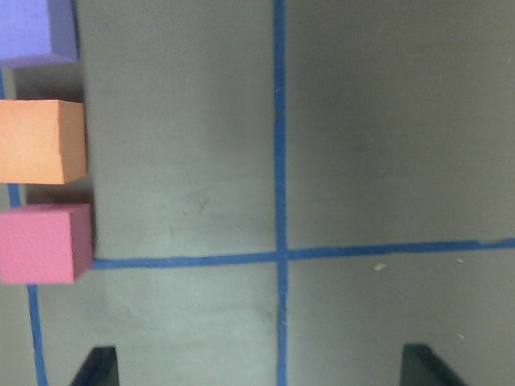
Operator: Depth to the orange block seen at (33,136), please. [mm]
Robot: 349 mm
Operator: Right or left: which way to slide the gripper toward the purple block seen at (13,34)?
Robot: left
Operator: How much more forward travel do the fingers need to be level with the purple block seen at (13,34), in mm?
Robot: 198 mm
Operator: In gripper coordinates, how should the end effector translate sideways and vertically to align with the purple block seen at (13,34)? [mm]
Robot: left 163 mm and up 144 mm
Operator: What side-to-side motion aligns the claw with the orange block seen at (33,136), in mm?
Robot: left 158 mm
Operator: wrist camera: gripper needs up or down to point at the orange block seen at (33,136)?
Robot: up
